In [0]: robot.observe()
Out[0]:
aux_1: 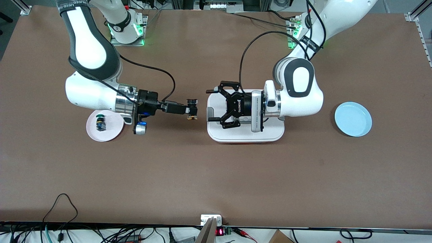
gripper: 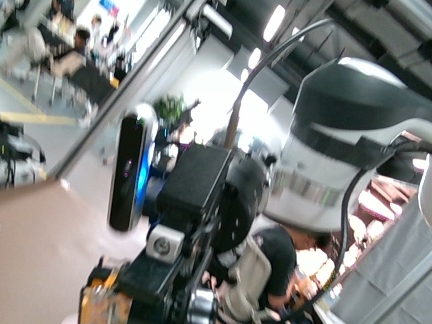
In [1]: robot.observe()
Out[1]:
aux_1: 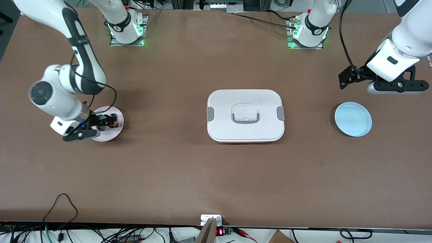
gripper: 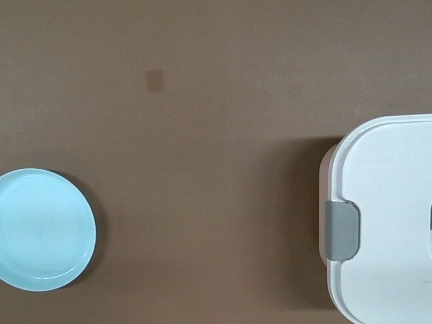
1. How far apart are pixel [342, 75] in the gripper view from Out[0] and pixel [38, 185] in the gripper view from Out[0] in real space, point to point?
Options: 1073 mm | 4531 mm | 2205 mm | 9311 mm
1073 mm
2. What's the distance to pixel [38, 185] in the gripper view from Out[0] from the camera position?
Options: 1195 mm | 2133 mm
1195 mm
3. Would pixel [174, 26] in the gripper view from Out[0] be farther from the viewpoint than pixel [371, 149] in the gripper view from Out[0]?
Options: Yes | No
Yes
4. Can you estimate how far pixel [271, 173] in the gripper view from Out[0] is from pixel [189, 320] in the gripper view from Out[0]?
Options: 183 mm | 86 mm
183 mm
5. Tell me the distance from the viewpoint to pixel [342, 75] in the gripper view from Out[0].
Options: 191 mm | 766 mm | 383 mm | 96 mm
383 mm
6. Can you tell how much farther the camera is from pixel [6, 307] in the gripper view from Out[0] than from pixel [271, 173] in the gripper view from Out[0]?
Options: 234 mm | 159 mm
234 mm
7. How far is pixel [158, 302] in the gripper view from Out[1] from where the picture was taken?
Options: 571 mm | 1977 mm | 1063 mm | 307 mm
571 mm
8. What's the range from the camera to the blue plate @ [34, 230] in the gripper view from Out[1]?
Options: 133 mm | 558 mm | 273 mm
558 mm
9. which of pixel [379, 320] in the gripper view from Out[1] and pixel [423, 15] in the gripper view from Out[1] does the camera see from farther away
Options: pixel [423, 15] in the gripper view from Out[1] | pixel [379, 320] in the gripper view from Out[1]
pixel [423, 15] in the gripper view from Out[1]
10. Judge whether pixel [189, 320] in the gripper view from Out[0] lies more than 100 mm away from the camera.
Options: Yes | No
Yes
